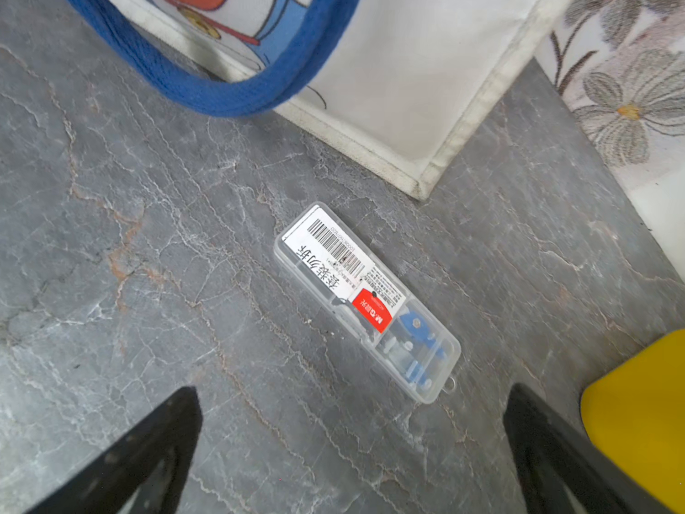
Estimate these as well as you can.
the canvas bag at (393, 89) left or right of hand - right
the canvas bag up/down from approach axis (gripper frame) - up: 7.8 cm
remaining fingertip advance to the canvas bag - 11.3 cm
